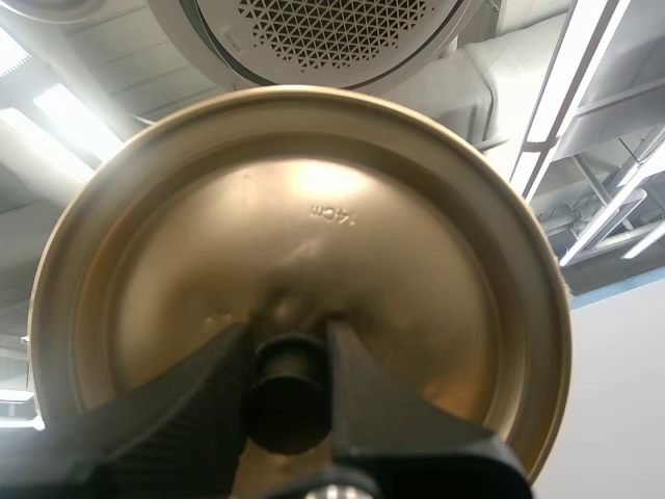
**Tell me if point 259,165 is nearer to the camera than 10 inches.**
Yes

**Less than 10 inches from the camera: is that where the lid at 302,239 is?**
Yes

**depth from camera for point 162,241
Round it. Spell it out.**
Five inches

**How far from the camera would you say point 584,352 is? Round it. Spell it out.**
Eighteen inches

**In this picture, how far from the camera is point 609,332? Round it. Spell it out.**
Eighteen inches

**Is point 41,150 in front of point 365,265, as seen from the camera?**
No

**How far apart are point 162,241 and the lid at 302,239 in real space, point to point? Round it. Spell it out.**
Two inches

